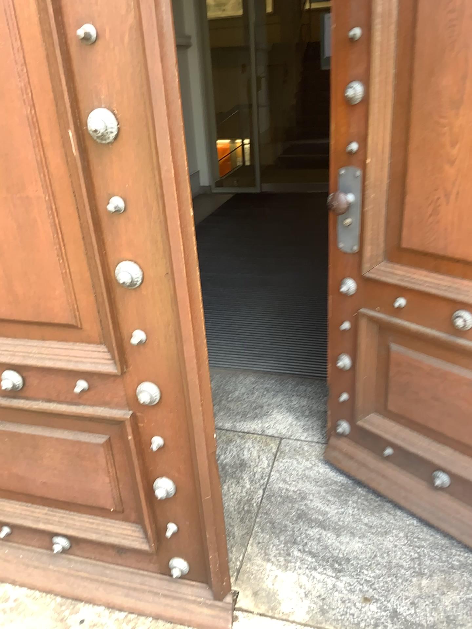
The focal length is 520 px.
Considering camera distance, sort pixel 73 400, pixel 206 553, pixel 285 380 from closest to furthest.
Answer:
pixel 73 400
pixel 206 553
pixel 285 380

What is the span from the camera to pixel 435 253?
1495 millimetres

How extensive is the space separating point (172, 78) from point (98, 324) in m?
0.59

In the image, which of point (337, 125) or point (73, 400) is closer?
point (73, 400)

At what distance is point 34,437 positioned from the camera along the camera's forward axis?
1472 millimetres

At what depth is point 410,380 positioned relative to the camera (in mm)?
1717

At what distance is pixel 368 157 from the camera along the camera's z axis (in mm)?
1543

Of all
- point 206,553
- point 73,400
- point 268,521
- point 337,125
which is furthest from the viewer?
point 268,521

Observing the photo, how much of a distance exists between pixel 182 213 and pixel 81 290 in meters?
0.36

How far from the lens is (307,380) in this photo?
8.73ft

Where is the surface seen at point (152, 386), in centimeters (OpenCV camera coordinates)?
(-20, 19, 126)

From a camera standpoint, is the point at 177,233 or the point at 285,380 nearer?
the point at 177,233

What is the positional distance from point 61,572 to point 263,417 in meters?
1.07

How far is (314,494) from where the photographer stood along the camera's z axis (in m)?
1.95

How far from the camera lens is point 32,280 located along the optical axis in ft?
4.04

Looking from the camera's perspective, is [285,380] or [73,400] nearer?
[73,400]

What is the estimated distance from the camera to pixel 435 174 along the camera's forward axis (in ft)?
4.65

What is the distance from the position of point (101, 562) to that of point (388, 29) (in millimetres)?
1732

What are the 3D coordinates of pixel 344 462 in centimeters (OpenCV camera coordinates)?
(42, 59, 201)

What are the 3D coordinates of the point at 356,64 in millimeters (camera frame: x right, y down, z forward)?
(341, -685, 1473)

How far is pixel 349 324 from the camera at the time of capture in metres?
1.82

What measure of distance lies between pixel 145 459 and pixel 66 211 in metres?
0.66

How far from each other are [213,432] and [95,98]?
63.9 inches
